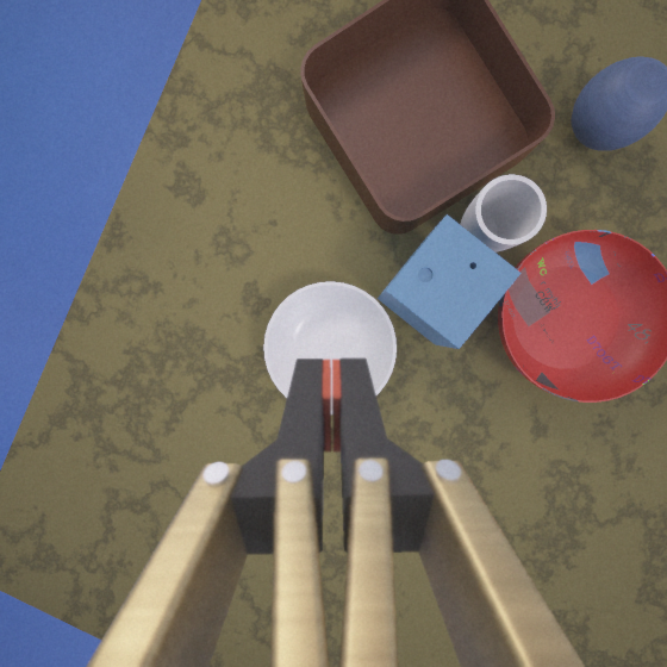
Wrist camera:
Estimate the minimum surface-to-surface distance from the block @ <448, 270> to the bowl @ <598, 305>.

0.7 centimeters

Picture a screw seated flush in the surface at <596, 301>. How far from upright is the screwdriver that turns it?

0°

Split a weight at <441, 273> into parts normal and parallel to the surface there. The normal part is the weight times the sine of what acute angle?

90°

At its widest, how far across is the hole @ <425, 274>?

1.2 centimeters

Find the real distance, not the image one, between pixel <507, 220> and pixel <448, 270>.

10.3 centimeters

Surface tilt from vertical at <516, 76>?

0°

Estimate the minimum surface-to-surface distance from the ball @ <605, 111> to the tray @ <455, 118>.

2.5 centimeters

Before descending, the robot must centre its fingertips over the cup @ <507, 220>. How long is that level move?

17.4 centimeters

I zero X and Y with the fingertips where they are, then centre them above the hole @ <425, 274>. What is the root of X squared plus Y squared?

8.8 centimeters

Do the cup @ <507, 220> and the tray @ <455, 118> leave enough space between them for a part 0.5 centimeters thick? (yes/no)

yes

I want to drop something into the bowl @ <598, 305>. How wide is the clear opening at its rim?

14.5 centimeters

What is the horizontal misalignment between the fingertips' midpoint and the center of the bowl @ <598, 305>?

21.4 centimeters

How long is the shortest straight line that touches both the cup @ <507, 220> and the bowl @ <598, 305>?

1.4 centimeters

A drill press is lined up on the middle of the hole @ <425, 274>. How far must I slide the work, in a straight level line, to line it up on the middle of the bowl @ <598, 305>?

15.0 centimeters

